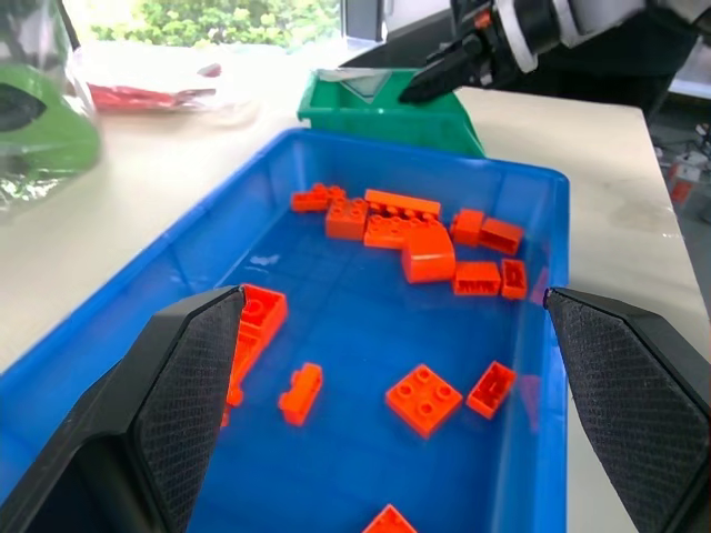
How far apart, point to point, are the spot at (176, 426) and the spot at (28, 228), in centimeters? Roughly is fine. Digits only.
40

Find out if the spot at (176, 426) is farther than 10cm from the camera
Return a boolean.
false

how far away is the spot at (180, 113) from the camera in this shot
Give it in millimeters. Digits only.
548

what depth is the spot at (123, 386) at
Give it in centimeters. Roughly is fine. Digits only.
6

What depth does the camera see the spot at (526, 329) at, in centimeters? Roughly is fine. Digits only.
26

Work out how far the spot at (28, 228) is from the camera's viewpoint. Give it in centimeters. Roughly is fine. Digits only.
37

